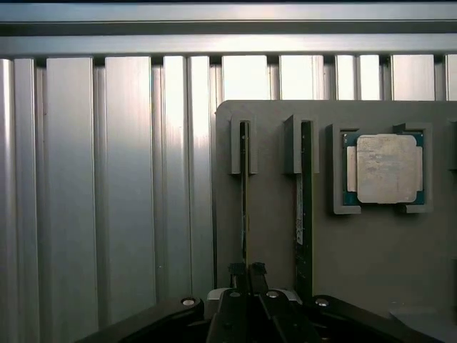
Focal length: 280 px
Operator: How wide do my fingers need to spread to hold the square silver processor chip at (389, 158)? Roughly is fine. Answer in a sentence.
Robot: It's about 0.04 m across.
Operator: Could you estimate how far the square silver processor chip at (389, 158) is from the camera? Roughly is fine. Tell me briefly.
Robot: Looks like 0.17 m.
